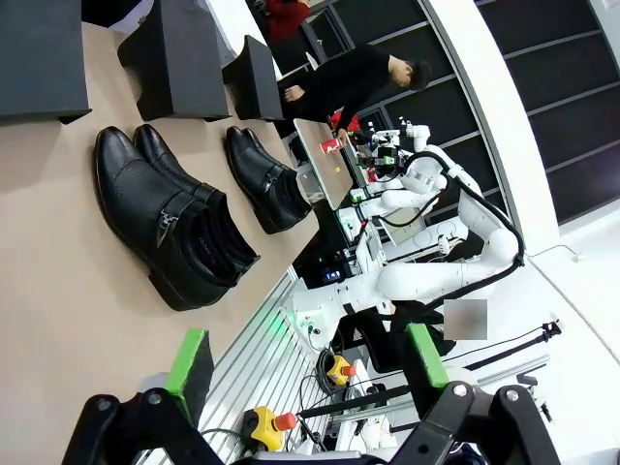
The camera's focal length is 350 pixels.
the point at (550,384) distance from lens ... 229.9 cm
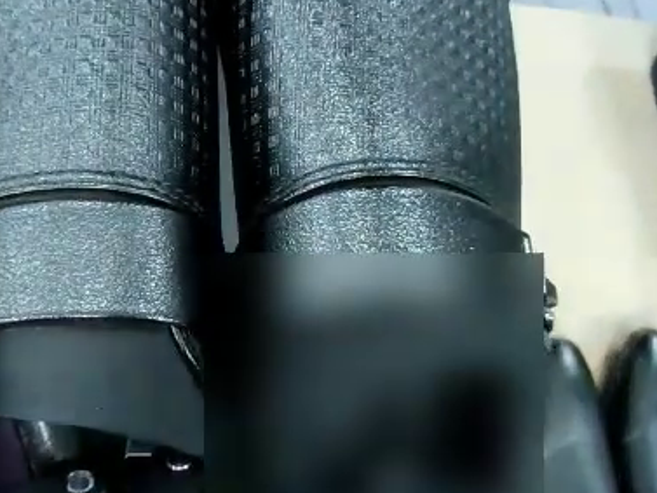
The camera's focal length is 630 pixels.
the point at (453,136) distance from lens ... 12.2 cm
